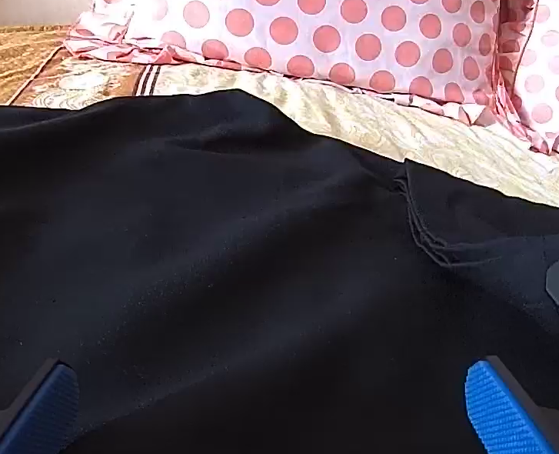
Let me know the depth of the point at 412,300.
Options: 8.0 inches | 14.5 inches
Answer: 8.0 inches
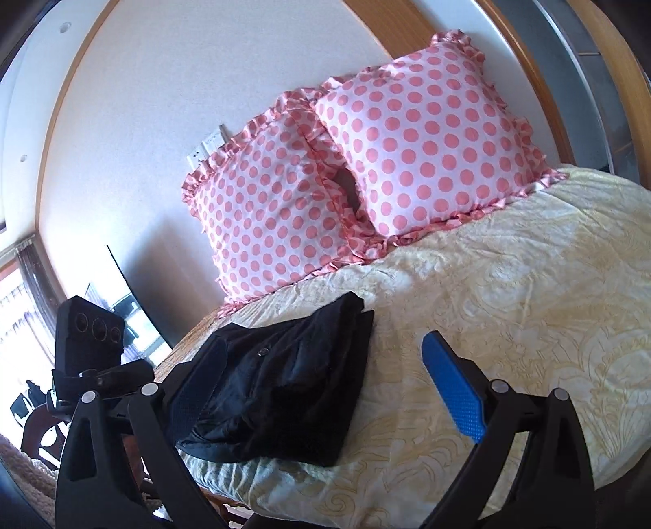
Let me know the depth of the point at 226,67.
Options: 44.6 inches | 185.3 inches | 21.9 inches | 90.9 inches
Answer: 21.9 inches
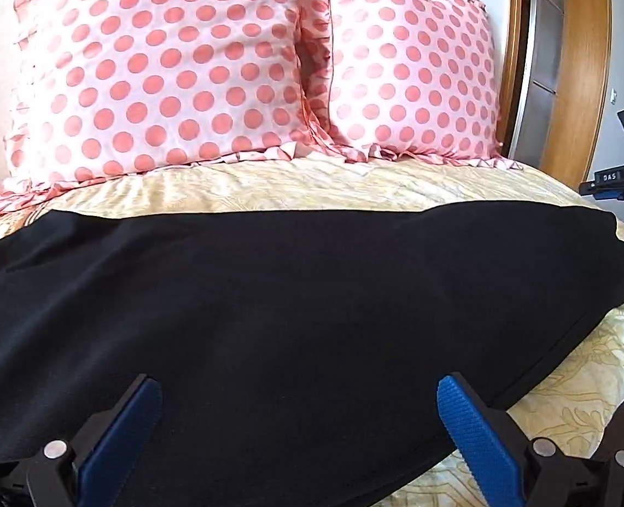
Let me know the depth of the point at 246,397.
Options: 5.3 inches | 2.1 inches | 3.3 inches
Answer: 5.3 inches
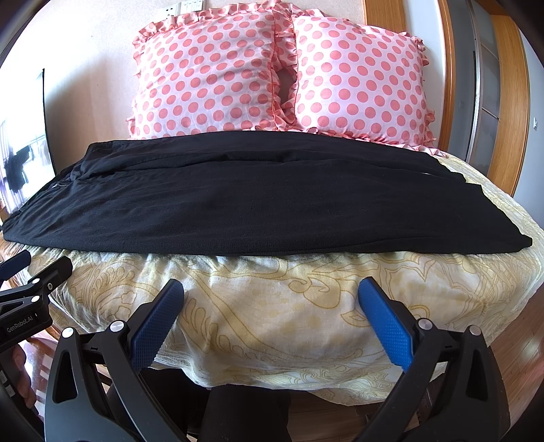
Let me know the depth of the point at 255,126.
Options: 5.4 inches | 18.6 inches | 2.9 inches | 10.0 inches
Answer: 18.6 inches
